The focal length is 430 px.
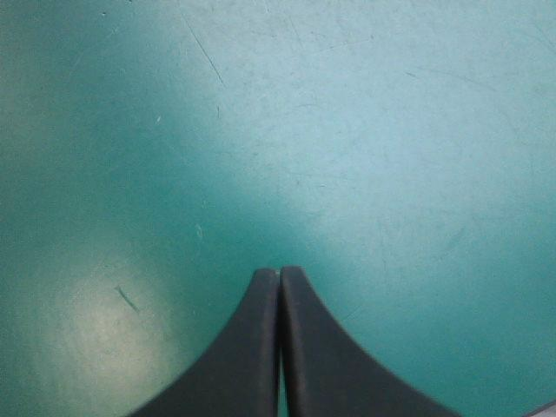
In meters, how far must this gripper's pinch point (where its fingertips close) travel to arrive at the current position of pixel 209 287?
0.12

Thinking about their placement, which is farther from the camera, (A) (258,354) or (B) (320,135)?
(B) (320,135)

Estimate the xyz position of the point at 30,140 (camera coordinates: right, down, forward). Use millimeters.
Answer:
(-132, -25, 235)

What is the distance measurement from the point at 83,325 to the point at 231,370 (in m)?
0.19

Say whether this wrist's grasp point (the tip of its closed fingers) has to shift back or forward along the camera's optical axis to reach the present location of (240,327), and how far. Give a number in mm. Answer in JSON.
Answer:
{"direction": "back", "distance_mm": 34}

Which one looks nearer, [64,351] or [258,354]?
[258,354]

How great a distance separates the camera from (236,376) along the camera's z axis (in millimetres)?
69

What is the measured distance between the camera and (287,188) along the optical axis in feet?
0.78

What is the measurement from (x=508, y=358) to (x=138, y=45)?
0.860ft

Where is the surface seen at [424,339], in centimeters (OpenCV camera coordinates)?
(8.0, 8.2, 23.2)

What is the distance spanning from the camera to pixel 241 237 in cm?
23.3

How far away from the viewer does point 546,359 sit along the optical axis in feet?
0.76

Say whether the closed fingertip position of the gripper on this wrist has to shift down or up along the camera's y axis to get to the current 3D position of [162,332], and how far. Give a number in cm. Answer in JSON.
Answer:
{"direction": "down", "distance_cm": 4.6}

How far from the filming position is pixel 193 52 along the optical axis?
0.24 meters

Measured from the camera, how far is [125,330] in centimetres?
22.9

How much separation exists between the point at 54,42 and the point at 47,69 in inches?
0.62

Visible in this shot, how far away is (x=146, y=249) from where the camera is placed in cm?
23.2

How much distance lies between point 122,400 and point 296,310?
0.592 ft

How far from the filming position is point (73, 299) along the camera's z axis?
23.0 cm

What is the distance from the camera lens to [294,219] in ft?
0.77

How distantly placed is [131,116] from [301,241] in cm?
11.6

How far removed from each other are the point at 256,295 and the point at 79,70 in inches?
7.64

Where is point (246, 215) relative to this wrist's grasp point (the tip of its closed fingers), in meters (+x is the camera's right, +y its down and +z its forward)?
(-0.017, -0.016, 0.115)

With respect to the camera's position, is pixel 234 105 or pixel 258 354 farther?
pixel 234 105

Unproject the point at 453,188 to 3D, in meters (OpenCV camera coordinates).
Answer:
(0.099, 0.001, 0.239)
